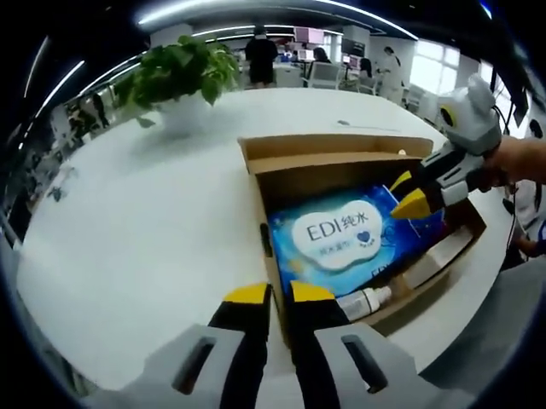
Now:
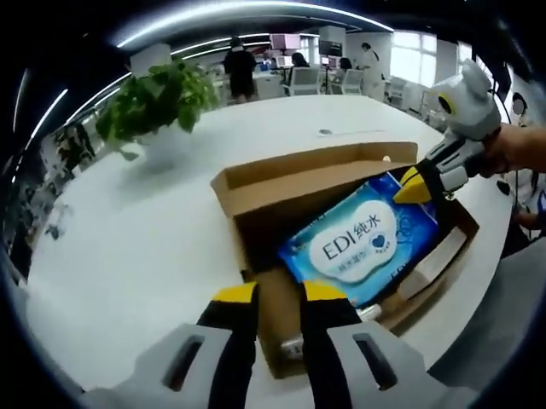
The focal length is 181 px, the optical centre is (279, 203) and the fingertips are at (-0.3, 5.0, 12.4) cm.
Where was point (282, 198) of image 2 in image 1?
[308, 163]
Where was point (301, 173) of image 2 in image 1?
[321, 153]
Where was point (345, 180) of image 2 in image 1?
[366, 158]
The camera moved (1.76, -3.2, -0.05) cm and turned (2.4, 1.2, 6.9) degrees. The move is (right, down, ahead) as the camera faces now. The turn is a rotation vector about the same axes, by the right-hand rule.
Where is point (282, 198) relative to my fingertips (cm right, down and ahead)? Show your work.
Same point in image 1: (308, 163)
Lens distortion: small
Without the rotation = (308, 163) rotated by (-2.4, -1.2, -6.9) degrees = (299, 168)
Shift in y = 168 - 198 = -30 px
Pixels from centre = 168 - 203 = -35 px
Depth = (focal length × move down - pixels from centre × move ahead) / shift = (181 × (-3.2) - (-35) × (-0.05)) / (-30) = (-579.2 - 1.75) / (-30) = -580.95 / (-30) = 19.4 cm
Right of the camera = (x - centre x) × depth / focal length = (282 - 279) × 19.4 / 181 = 0.3 cm
Down from the camera = (y - centre y) × depth / focal length = (198 - 203) × 19.4 / 181 = -0.5 cm
From the fingertips = (right, down, depth) - fingertips = (0.3, -0.5, 19.4) - (-0.3, 5.0, 12.4) = (0.6, -5.5, 7.0) cm
Between the fingers? no
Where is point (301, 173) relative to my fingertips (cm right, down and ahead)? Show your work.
Same point in image 1: (321, 153)
Lens distortion: too large to triangulate
Estimated depth ≈ 33.1 cm
Right of the camera = (x - centre x) × depth / focal length = (301 - 279) × 33.1 / 181 = 4.0 cm
Down from the camera = (y - centre y) × depth / focal length = (173 - 203) × 33.1 / 181 = -5.5 cm
From the fingertips = (right, down, depth) - fingertips = (4.0, -5.5, 33.1) - (-0.3, 5.0, 12.4) = (4.3, -10.5, 20.7) cm
Between the fingers? no
